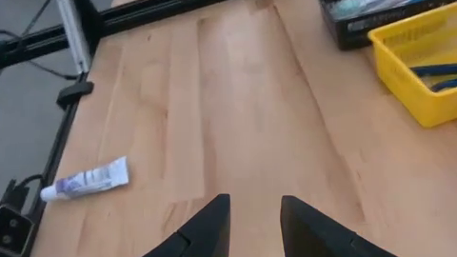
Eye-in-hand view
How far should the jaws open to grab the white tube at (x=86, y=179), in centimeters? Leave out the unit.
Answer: 2.7
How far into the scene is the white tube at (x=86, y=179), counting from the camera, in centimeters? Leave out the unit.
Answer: 34.3
